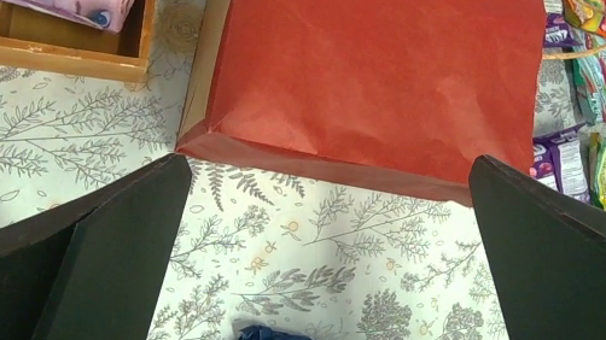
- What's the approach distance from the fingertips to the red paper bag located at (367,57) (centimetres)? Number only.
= 14.1
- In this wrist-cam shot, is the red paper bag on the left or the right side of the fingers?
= right
